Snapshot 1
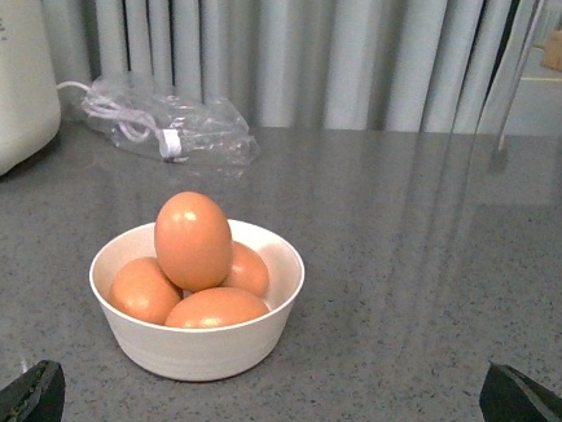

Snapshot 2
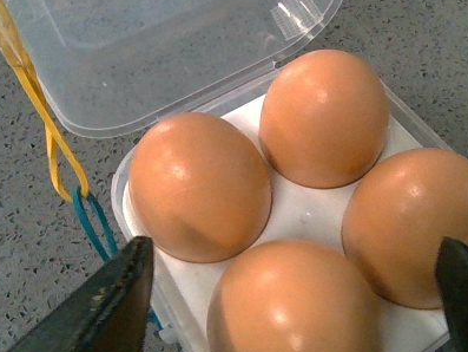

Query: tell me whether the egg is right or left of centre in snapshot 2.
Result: right
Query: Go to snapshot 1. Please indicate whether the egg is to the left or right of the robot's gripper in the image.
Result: left
